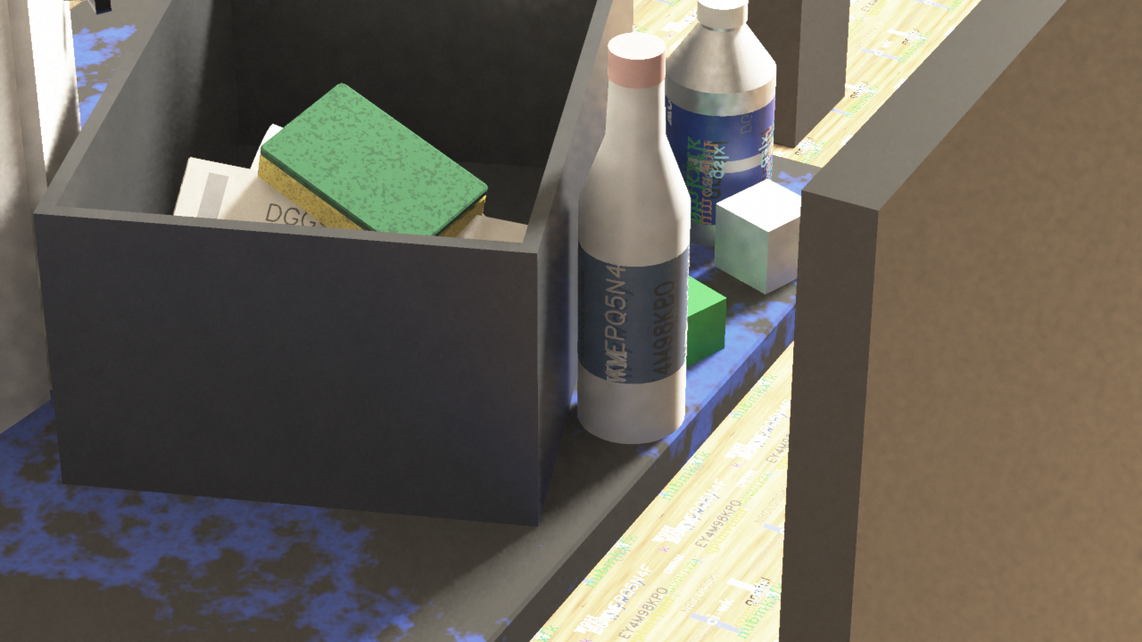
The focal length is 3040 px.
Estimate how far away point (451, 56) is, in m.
1.890
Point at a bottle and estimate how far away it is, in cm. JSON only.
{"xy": [719, 111], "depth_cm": 179.9}
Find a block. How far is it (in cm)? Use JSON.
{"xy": [759, 235], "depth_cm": 178.8}
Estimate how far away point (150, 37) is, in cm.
171.3
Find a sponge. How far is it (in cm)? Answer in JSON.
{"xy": [368, 171], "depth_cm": 165.3}
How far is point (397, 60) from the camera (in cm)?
189.7
